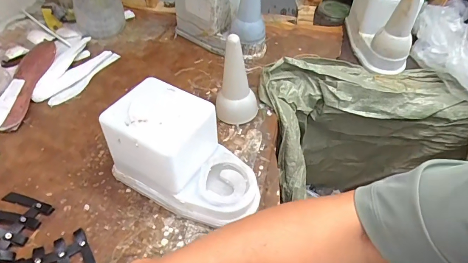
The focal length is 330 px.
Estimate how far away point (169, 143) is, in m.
0.384
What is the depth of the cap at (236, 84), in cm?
52.2
